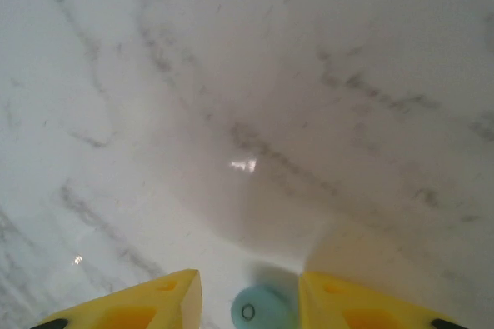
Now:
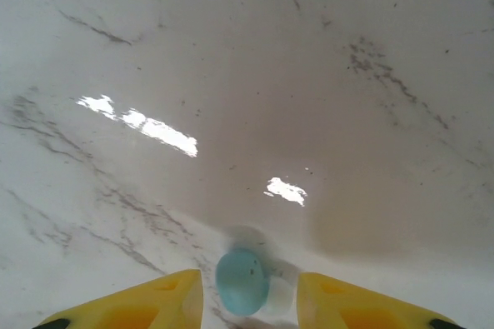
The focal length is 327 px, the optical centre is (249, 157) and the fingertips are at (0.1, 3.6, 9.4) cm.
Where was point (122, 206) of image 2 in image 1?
[131, 265]
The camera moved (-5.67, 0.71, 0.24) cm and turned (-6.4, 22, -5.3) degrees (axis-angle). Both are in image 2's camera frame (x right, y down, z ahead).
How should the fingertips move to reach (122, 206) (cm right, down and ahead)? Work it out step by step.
Match in image 1: (131, 265)
Lens distortion: small
With the camera's turn undone = (131, 265) rotated by (6.4, -22, 5.3) degrees = (-47, 228)
Shift in x = -47 − 122 = -169 px
Pixels from centre = -47 − 249 = -296 px
Depth = (focal length × move right − pixels from centre × move ahead) / shift = (327 × (-5.67) − (-296) × 0.24) / (-169) = (-1854.09 − (-71.04)) / (-169) = -1783.05 / (-169) = 10.6 cm
Right of the camera = (x − centre x) × depth / focal length = (122 − 249) × 10.6 / 327 = -4.1 cm
Down from the camera = (y − centre y) × depth / focal length = (206 − 157) × 10.6 / 327 = 1.6 cm
Offset = (right, down, depth) − fingertips = (-4.1, 1.6, 10.6) − (0.1, 3.6, 9.4) = (-4.2, -2.0, 1.2) cm
Between the fingers? no
